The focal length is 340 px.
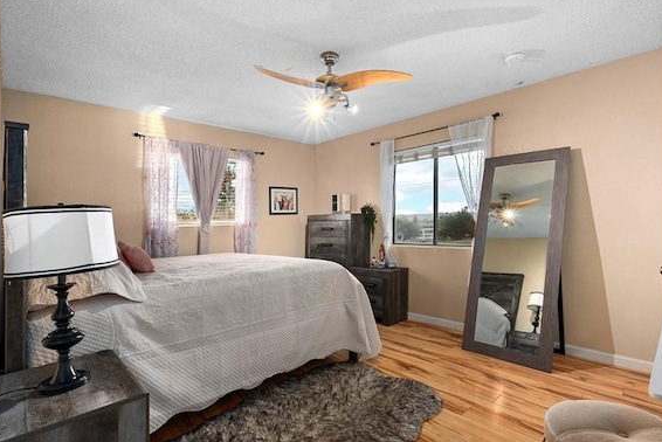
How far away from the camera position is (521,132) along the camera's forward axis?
3.40m

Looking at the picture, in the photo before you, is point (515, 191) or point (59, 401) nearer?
point (59, 401)

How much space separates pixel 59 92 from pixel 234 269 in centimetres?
261

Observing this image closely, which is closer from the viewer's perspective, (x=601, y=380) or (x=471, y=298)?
(x=601, y=380)

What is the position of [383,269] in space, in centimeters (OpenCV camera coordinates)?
(66, 61, 426)

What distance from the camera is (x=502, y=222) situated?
3362mm

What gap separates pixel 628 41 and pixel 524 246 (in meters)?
1.76

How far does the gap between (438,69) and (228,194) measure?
3091mm

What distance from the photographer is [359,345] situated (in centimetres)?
297

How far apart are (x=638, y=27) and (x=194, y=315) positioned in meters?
3.53

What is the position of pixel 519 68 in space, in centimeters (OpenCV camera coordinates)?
(165, -133, 295)

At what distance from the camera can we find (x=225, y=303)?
7.45 feet

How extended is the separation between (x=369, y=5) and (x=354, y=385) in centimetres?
258

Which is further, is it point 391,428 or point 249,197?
point 249,197

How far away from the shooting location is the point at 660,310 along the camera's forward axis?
2.65 metres

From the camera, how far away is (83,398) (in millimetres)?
1287

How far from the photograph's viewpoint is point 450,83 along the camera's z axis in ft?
10.7

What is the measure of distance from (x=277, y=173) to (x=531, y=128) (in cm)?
337

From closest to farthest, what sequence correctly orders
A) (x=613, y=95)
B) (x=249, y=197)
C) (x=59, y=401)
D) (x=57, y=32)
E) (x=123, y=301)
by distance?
(x=59, y=401), (x=123, y=301), (x=57, y=32), (x=613, y=95), (x=249, y=197)

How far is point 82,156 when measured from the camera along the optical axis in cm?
366

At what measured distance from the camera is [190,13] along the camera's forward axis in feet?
7.09

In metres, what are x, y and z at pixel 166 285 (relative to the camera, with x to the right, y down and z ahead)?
(-1.01, 0.40, 2.12)

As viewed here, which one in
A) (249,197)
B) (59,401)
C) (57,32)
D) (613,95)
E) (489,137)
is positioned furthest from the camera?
(249,197)
